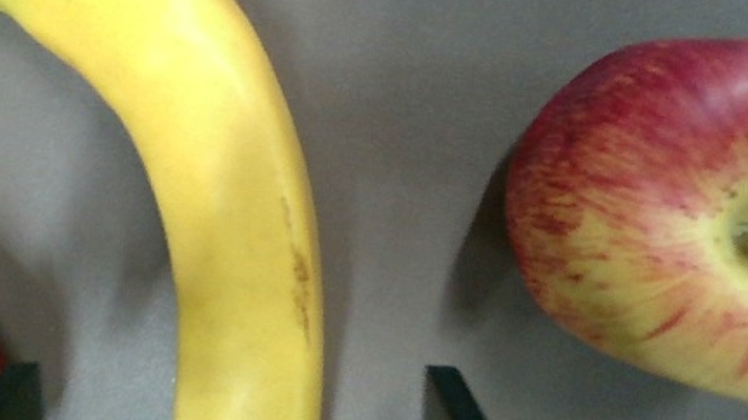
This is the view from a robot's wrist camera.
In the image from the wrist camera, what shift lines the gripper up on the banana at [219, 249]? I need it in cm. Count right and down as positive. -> (-0.1, -4.2)
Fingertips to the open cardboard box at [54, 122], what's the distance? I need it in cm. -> Can't see any open cardboard box.
